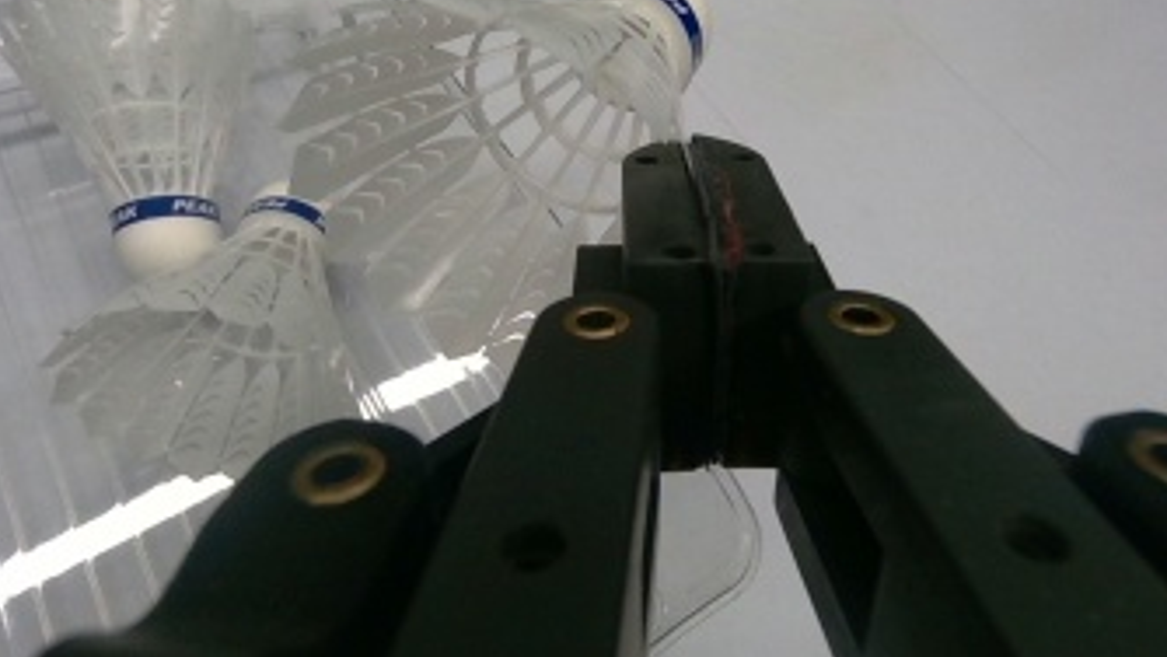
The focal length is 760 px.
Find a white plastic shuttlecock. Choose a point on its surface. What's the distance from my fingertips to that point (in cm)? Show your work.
Where the fingertips would meet: at (680, 219), depth ≈ 10.8 cm
White plastic shuttlecock: at (131, 50), depth ≈ 20.0 cm
Forward = object depth − fingertip depth = 20.0 − 10.8 = 9.2 cm
Right of the fingertips ≈ -14.2 cm
Down from the fingertips ≈ -4.9 cm
Straight-line distance = √(forward² + right² + down²) = √(9.2² + (-14.2)² + (-4.9)²) = 17.6 cm
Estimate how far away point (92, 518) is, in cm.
18.4
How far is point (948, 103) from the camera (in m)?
0.336
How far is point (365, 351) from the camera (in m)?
0.221
